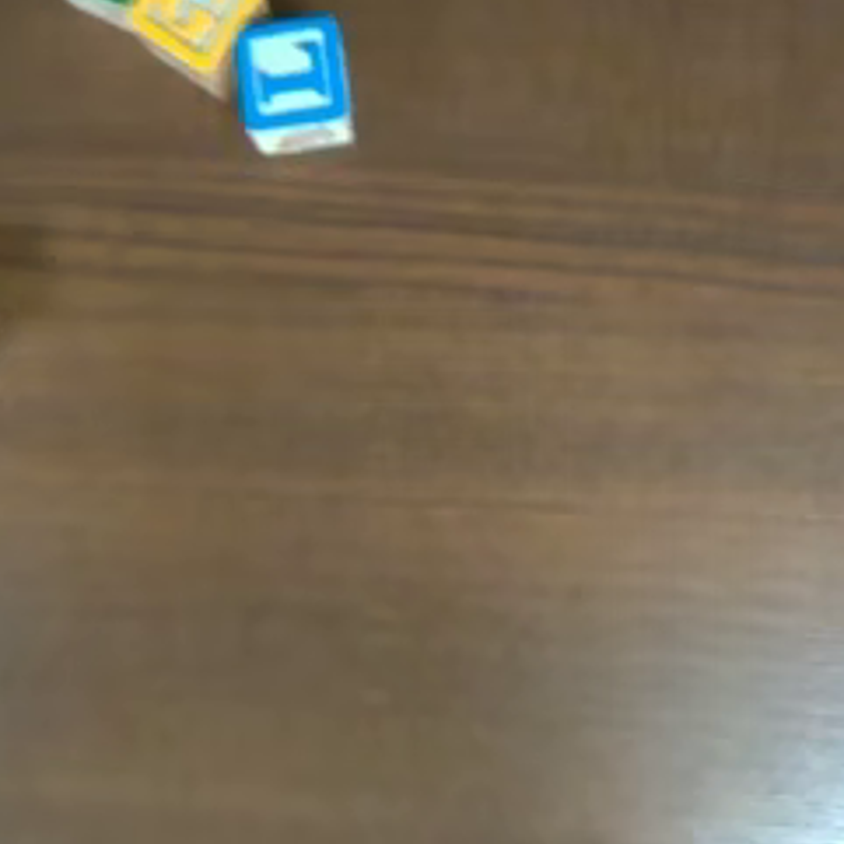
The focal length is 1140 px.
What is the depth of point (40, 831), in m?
0.386
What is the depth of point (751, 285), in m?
0.357
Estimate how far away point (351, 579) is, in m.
0.372
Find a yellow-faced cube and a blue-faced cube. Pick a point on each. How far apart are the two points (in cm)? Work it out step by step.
Yellow-faced cube: pixel (197, 5), depth ~ 33.3 cm
Blue-faced cube: pixel (292, 71), depth ~ 33.2 cm
Gap across the image ~ 3.4 cm
Depth gap = 33.3 - 33.2 = 0.1 cm
Distance = sqrt(gap across the image**2 + depth gap**2) = sqrt(3.4**2 + 0.1**2) = 3.4 cm
